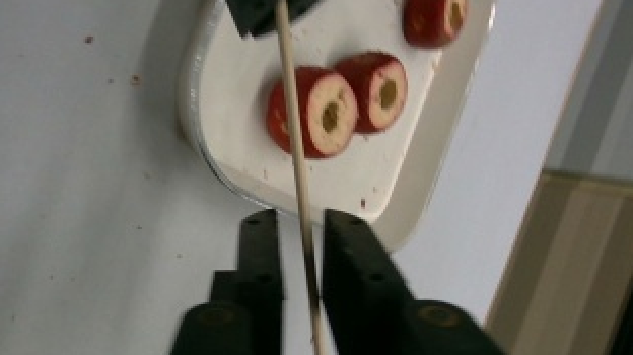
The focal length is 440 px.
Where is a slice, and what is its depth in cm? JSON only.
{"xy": [372, 72], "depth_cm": 15.5}
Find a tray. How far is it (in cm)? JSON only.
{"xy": [372, 183], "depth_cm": 20.8}
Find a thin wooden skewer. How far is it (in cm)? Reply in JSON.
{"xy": [283, 21], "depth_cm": 9.0}
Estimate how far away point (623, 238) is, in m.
1.203
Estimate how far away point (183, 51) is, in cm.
12.6
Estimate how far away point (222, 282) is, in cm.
8.5
